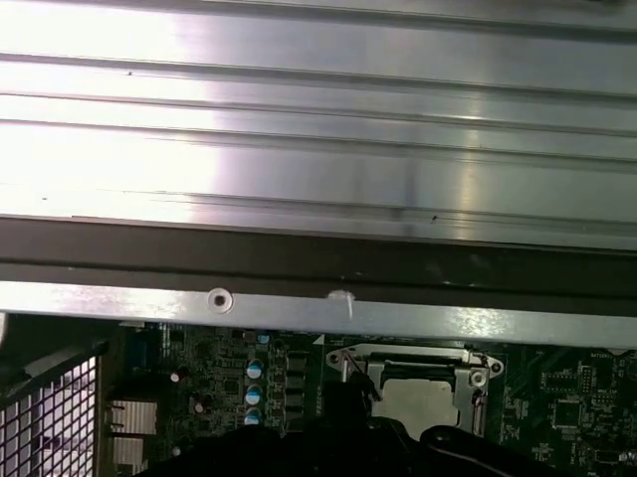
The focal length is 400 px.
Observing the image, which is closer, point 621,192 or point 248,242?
point 248,242

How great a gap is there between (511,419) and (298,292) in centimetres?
21.8

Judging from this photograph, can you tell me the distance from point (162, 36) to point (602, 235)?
29.6 centimetres

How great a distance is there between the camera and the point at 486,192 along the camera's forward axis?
249 mm

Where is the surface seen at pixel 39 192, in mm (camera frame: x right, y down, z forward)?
(-170, -32, 238)

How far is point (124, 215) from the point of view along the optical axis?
9.47 inches

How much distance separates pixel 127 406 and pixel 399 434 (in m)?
0.152

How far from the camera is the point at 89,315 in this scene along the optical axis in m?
0.076

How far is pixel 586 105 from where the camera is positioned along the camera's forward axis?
24.3 cm

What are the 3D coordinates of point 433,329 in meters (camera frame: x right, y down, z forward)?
(0.023, 0.017, 0.076)

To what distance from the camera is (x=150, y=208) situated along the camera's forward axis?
0.794ft

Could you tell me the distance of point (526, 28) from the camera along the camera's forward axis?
0.775ft

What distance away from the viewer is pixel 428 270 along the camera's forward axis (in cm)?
7.5

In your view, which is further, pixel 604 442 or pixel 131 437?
pixel 604 442

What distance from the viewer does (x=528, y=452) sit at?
23.3 centimetres

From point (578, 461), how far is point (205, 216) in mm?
271

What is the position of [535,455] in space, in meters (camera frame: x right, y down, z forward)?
(0.131, 0.127, 0.233)

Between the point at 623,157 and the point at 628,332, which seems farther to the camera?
the point at 623,157

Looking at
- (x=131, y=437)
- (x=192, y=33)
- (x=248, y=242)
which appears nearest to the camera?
(x=248, y=242)

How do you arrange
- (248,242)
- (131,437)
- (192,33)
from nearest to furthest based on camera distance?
(248,242) → (131,437) → (192,33)

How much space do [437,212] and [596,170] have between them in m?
0.106

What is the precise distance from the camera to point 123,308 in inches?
2.98

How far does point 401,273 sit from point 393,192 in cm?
18.4
